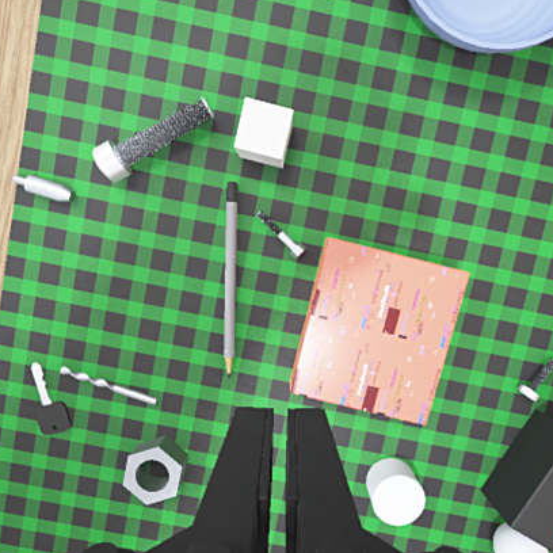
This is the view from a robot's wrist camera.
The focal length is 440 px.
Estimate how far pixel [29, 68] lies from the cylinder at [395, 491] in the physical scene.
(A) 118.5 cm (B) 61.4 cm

A

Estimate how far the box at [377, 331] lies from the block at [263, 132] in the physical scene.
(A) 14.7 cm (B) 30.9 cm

A

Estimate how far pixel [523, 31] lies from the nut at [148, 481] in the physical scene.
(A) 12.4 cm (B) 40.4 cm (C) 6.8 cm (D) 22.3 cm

B

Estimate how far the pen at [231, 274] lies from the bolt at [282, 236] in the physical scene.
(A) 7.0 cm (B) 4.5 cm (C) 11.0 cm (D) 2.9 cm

B

